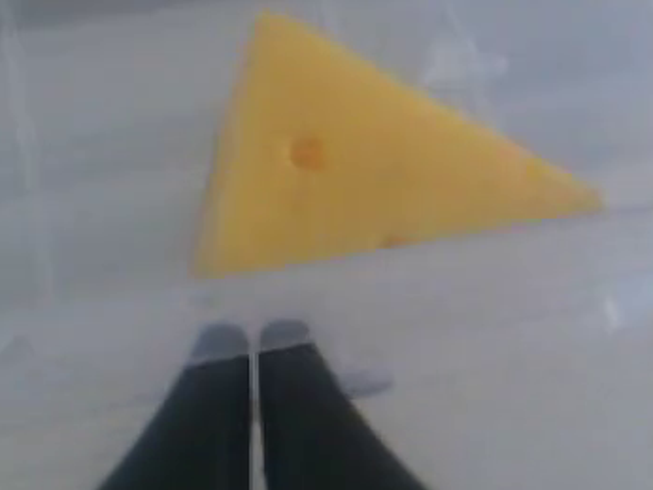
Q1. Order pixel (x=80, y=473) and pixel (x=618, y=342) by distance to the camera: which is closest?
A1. pixel (x=80, y=473)

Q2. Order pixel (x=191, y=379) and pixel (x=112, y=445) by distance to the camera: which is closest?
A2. pixel (x=191, y=379)

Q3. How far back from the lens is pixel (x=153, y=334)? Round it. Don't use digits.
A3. thirty-three centimetres

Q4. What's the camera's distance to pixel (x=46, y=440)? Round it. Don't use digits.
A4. thirty-one centimetres

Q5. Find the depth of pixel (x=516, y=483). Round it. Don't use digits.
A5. thirty-four centimetres

